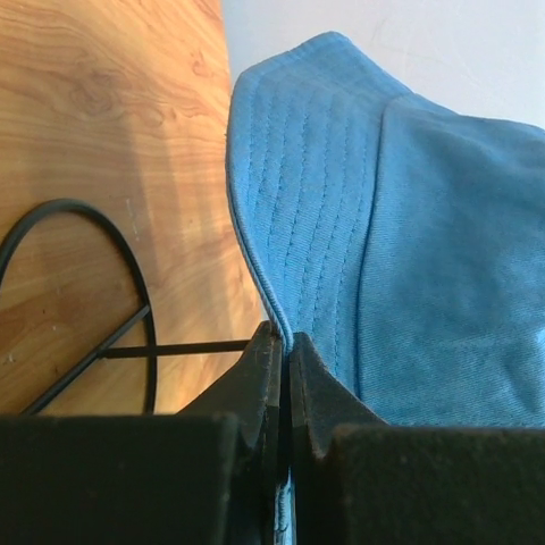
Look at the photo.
Left or right: where is the blue fabric bucket hat at [447, 243] relative to the jaws? Going by the photo, right.
I want to know how far the blue fabric bucket hat at [447, 243] is from the camera. 163 mm or so.
